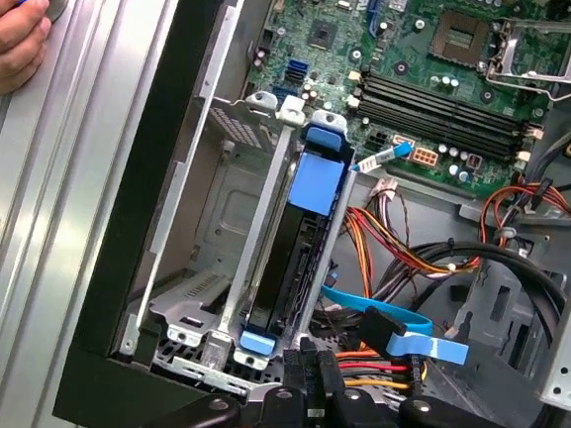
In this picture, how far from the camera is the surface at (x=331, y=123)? 19.0 centimeters.
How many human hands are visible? One
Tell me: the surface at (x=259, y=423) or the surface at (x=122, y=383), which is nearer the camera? The surface at (x=259, y=423).
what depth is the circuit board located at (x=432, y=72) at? 33.2 centimeters.
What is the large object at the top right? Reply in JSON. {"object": "green circuit board"}
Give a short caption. Inside an open computer case
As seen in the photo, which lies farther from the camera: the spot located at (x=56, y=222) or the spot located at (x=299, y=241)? The spot located at (x=56, y=222).
